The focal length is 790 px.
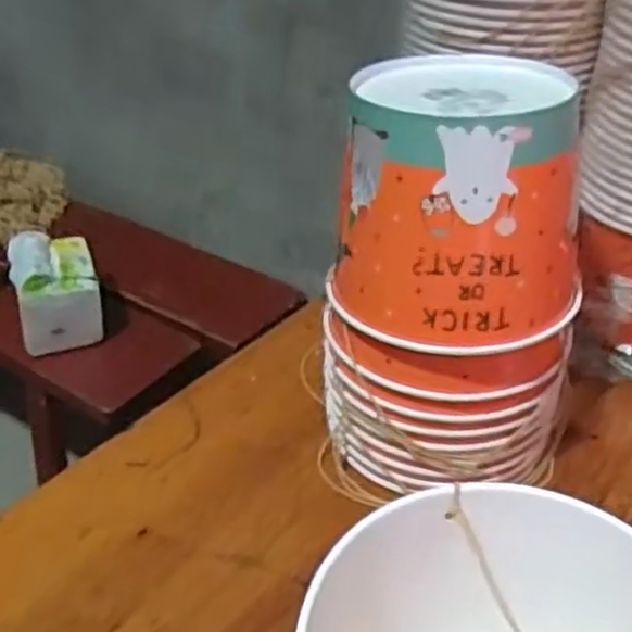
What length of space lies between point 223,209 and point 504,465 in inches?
33.54

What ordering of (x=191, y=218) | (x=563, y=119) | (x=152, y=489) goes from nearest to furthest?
(x=563, y=119)
(x=152, y=489)
(x=191, y=218)

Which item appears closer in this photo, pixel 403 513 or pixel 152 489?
pixel 403 513

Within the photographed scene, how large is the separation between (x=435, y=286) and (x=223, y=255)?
2.891 feet

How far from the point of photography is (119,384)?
3.086 ft

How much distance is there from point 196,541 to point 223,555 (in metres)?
0.02

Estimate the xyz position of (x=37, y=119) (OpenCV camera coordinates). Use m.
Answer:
(-0.629, -0.443, 1.791)

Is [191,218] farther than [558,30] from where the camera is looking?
Yes

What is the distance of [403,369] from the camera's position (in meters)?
0.47

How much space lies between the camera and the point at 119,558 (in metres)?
0.48

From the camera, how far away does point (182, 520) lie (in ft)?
1.67

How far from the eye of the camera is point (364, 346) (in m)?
0.49

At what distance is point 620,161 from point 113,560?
0.42 metres

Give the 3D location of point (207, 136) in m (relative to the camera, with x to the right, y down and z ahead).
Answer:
(-0.173, -0.288, 1.259)

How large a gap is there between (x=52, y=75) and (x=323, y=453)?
4.847 ft

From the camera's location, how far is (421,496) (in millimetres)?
355

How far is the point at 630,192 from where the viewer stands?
53.8 centimetres

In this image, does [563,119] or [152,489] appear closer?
[563,119]

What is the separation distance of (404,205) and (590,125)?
21.7cm

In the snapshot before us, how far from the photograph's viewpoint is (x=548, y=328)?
1.523ft

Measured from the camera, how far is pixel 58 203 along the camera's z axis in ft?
4.04

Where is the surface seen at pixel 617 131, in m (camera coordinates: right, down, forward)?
(0.209, -0.127, 0.536)

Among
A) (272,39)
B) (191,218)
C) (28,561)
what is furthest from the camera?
(191,218)
